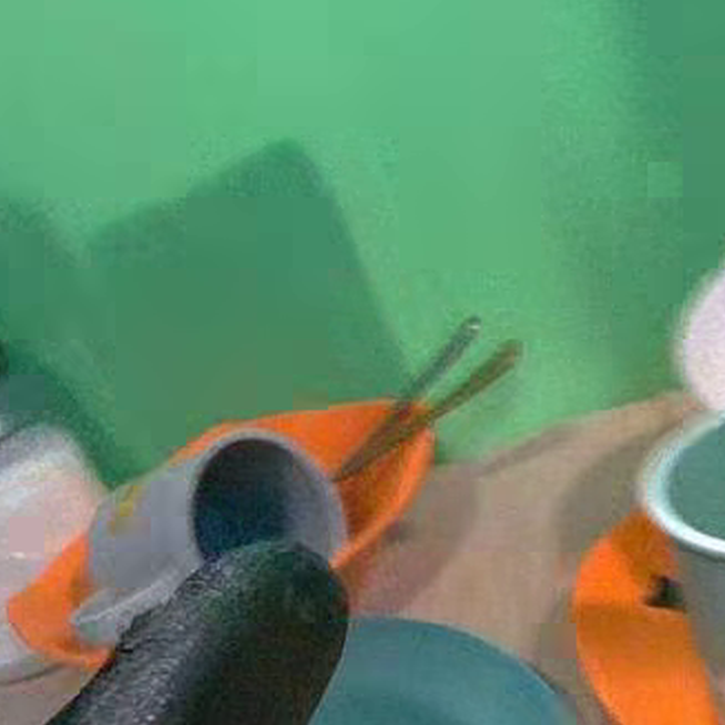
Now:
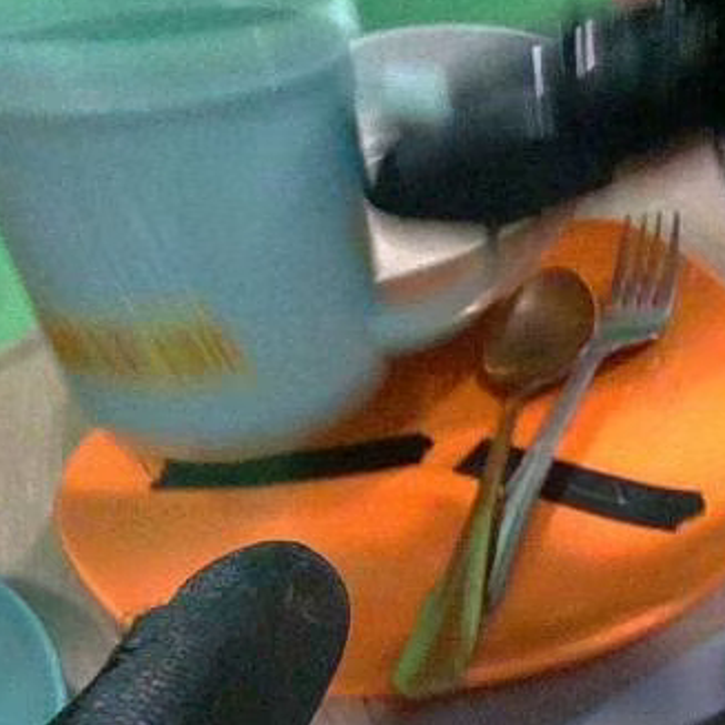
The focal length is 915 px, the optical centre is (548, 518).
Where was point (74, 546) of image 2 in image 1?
[580, 644]
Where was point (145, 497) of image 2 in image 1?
[635, 610]
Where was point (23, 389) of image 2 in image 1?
[527, 486]
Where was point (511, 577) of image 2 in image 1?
out of view
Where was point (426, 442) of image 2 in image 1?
out of view
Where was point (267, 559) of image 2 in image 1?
on the gripper
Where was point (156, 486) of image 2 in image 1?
[644, 601]
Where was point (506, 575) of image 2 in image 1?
out of view
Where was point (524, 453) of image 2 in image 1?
out of view
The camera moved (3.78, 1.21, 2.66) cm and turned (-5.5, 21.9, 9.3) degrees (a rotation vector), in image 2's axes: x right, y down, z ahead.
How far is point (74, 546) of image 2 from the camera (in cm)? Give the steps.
In image 1: (580, 644)
Lens distortion: small
Corrected for the turn = (580, 644) rotated by (5.5, -21.9, -9.3) degrees = (234, 582)
Shift in x = 234 − 74 = 160 px
Pixels from centre = 234 − 548 = -314 px
Depth = (focal length × move right − pixels from centre × move ahead) / shift = (915 × 3.78 − (-314) × 2.66) / 160 = (3458.7 − (-835.24)) / 160 = 4293.94 / 160 = 26.8 cm
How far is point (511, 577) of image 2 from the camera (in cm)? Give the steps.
In image 1: out of view, so can't triangulate
Depth by eye ≈ 24.2 cm
